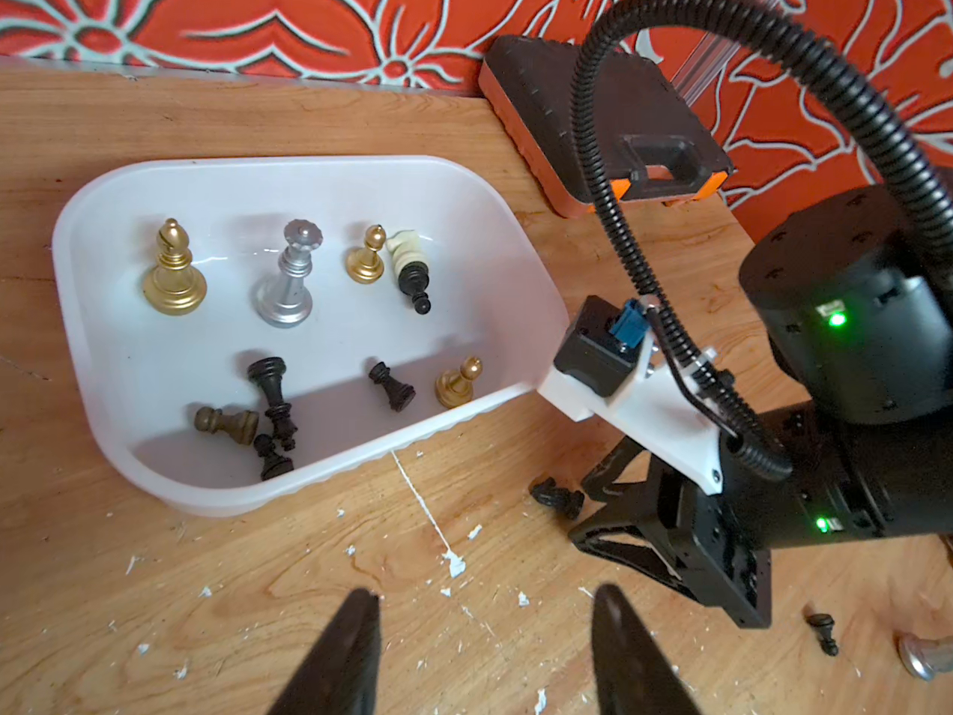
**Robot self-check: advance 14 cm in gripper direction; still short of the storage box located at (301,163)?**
yes

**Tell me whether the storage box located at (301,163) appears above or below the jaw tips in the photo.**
above

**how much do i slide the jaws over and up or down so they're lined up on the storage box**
left by 10.2 cm; up by 3.6 cm

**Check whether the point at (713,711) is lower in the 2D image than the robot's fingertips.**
yes

